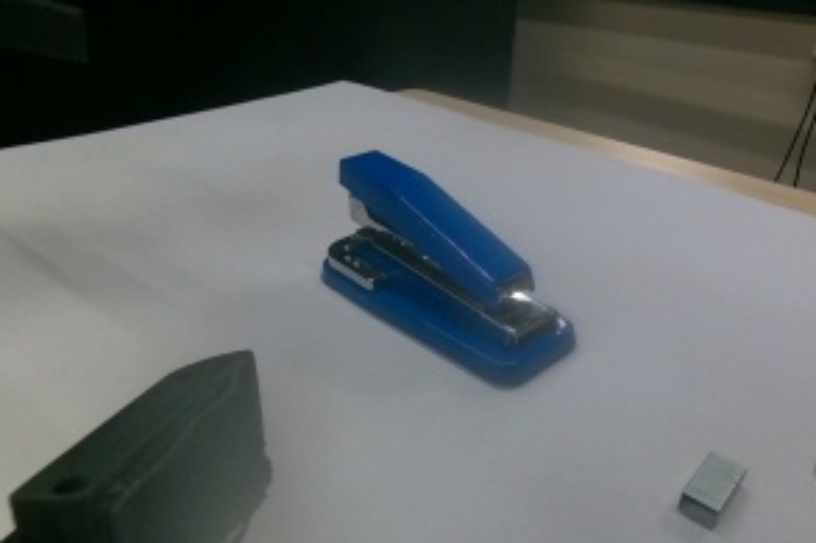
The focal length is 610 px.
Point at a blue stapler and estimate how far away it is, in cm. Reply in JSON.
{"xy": [424, 265], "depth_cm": 27.7}
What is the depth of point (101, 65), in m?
0.749
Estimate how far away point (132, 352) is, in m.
0.257
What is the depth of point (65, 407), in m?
0.228
